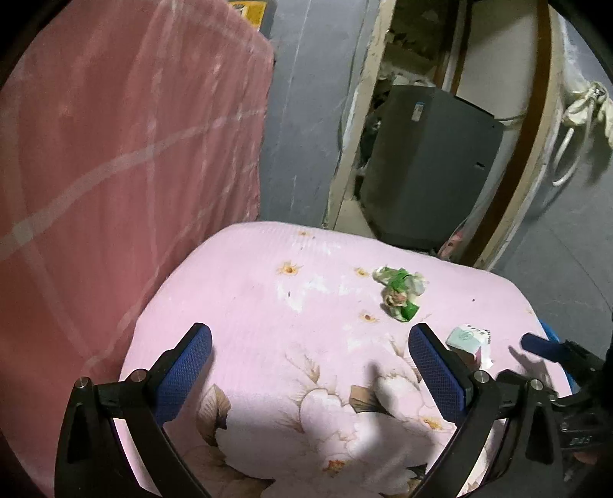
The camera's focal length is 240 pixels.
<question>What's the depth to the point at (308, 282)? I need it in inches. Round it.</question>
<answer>The camera is 7in from the point at (308, 282).</answer>
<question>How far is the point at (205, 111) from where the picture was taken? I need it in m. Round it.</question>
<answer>About 0.18m from the camera.</answer>
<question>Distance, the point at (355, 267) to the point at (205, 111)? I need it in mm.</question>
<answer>About 211mm, straight-line.</answer>
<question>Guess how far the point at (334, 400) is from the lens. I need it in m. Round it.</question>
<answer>0.12m.</answer>
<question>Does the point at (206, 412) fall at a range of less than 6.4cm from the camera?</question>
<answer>No</answer>
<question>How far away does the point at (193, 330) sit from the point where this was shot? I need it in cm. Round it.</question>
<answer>Somewhere near 10cm.</answer>
